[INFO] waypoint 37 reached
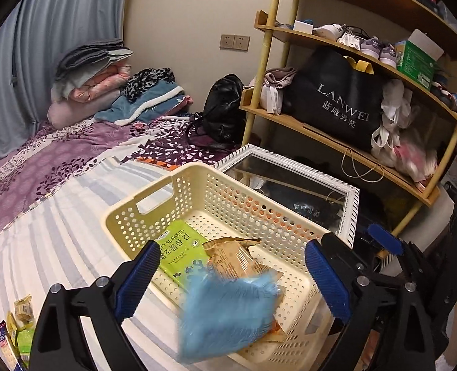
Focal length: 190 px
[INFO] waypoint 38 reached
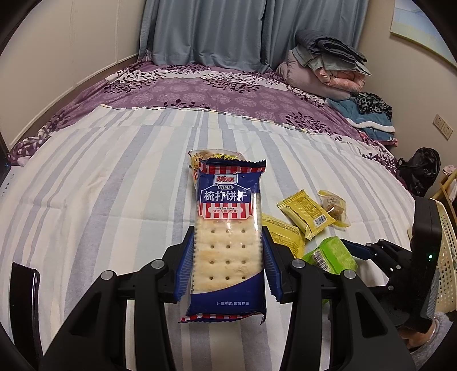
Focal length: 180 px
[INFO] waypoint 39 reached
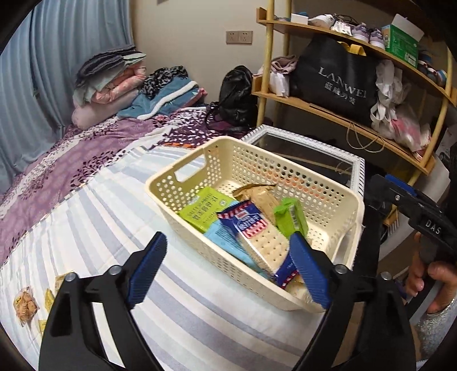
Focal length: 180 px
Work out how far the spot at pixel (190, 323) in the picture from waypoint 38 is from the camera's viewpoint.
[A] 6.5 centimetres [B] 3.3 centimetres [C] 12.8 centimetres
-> [C]
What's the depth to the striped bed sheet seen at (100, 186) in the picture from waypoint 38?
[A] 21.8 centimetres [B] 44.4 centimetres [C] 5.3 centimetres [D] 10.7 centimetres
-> [A]
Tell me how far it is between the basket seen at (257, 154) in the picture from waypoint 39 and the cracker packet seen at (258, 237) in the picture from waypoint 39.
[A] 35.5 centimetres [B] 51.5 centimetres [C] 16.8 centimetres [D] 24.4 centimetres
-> [C]
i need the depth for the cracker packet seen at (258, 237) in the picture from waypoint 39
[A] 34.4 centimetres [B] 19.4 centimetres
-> [B]
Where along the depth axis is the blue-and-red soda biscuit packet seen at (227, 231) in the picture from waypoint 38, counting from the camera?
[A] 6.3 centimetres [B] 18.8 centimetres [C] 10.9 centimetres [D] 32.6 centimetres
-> [C]
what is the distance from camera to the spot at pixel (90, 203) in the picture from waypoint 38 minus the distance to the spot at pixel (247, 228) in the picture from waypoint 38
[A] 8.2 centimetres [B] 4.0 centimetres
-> [A]
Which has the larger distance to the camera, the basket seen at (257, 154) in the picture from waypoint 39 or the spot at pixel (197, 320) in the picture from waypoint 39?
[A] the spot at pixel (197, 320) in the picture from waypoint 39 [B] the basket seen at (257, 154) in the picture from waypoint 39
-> [B]
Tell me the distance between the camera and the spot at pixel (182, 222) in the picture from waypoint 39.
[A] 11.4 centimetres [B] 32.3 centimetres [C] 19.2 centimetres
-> [C]
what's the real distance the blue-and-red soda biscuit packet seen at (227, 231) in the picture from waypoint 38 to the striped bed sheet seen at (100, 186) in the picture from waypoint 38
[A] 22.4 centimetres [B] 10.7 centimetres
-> [A]
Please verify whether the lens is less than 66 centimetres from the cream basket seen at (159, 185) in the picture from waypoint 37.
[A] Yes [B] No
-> [A]
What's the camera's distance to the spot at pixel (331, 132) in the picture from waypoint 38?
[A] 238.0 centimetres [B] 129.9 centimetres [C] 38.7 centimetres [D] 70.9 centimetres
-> [D]
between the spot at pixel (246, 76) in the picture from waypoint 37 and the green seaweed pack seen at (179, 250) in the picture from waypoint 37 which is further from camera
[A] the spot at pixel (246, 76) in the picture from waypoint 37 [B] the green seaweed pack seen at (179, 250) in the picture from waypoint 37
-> [A]
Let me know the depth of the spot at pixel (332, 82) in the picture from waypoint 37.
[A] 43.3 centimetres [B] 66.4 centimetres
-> [A]
